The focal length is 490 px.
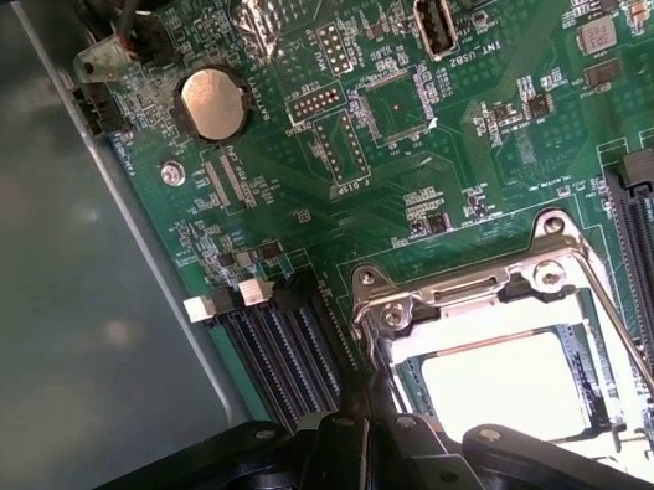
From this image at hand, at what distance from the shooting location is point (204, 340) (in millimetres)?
172

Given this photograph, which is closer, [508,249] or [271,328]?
[508,249]

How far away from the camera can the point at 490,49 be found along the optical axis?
0.407 feet

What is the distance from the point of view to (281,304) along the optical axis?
142 millimetres

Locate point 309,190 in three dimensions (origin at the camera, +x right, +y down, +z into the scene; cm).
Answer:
(-0.5, -1.6, 14.8)

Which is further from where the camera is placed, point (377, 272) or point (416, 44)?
point (377, 272)

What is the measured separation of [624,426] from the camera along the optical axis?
0.150 metres

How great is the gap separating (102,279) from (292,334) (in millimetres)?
61

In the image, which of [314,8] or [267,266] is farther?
[267,266]

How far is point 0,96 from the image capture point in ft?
0.413

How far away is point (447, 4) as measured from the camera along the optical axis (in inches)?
4.76

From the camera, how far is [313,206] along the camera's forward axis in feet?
0.490

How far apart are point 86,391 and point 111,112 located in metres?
0.082

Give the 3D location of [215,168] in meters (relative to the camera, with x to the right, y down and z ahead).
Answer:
(-0.035, -0.024, 0.152)

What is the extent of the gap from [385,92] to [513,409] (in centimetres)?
10.3

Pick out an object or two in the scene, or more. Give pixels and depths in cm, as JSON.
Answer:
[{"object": "thin metal locking lever", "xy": [638, 361], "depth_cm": 14.0}, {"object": "green motherboard", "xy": [423, 180], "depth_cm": 14.0}, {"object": "cpu cover", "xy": [470, 305], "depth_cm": 14.3}]

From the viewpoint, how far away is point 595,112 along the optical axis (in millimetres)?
124

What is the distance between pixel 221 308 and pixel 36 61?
90 millimetres
